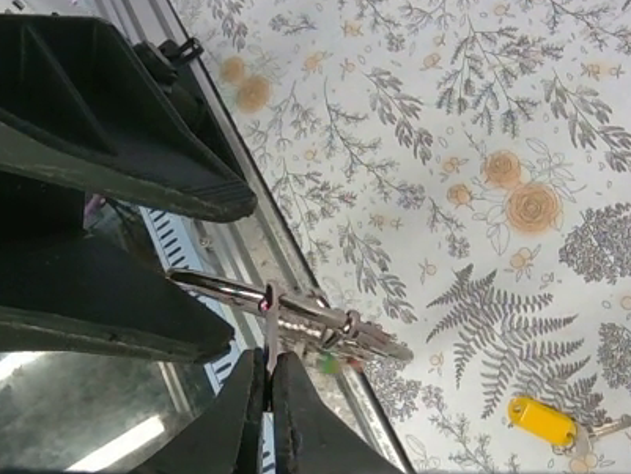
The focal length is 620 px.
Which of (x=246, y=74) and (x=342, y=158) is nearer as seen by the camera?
(x=342, y=158)

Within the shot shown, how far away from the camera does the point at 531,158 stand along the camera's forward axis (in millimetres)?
503

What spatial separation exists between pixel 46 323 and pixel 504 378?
38.9cm

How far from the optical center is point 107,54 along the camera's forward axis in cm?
17.4

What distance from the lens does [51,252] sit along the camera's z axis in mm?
183

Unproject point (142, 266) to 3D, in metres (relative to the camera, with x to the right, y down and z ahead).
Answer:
(-0.054, 0.009, 0.189)

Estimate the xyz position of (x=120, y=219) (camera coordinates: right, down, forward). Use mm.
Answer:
(-207, -18, 642)

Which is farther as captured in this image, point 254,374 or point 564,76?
point 564,76

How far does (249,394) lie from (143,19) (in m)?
0.68

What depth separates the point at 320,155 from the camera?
1.893 ft

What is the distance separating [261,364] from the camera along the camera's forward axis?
0.12 m

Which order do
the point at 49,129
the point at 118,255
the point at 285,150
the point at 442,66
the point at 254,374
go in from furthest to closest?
the point at 285,150, the point at 442,66, the point at 118,255, the point at 49,129, the point at 254,374

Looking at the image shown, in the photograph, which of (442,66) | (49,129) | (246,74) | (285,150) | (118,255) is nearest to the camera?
(49,129)

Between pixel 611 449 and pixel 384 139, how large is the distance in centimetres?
30.2

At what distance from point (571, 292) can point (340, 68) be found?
0.942ft

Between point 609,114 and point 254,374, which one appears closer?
point 254,374

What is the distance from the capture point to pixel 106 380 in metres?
0.61

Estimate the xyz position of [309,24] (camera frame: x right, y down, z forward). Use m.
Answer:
(-0.007, -0.207, 0.617)

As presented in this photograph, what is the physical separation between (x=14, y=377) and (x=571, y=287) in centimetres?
57.3

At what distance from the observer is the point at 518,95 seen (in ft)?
1.70

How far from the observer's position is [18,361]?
664mm

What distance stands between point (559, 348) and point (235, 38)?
433 mm

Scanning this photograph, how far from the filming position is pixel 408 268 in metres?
0.52
